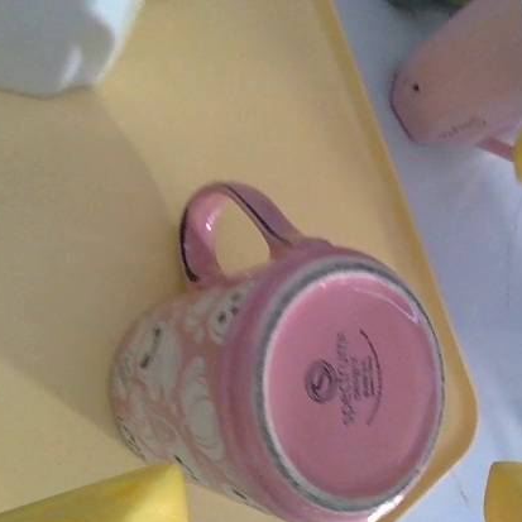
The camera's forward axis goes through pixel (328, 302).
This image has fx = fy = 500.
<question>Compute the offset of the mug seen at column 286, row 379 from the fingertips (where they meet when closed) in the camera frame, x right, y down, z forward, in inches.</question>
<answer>(-0.5, -0.6, 1.5)</answer>
